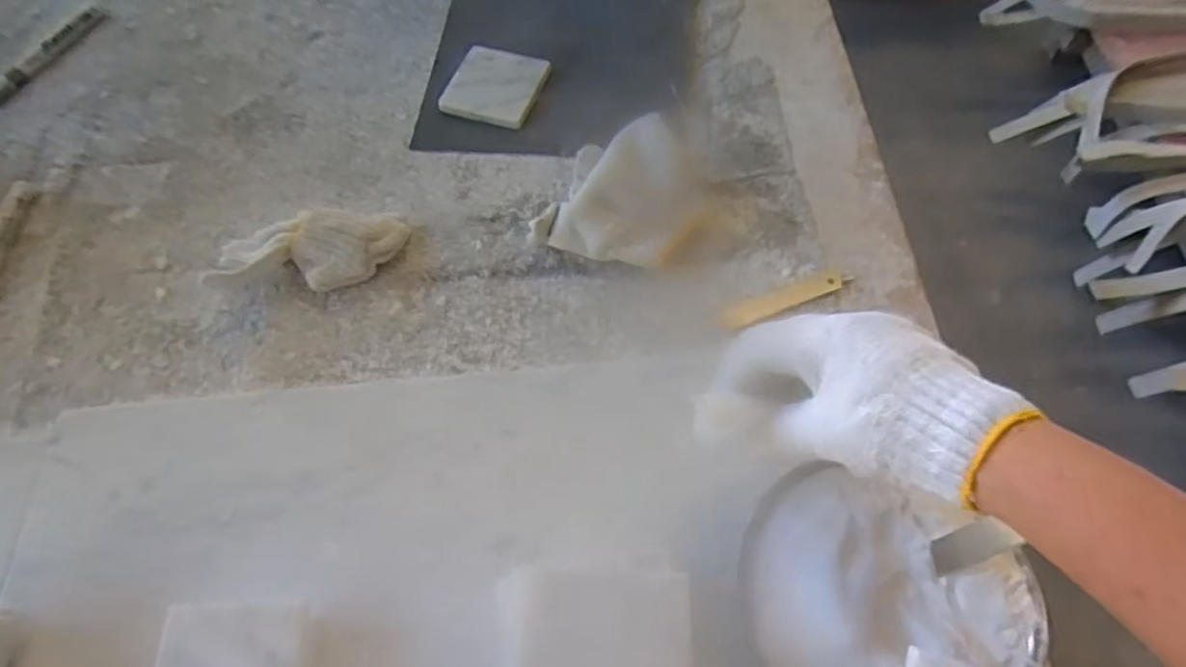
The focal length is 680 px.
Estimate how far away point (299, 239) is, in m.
0.48
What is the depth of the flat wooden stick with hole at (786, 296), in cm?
49.0
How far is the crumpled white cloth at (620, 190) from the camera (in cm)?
50.7
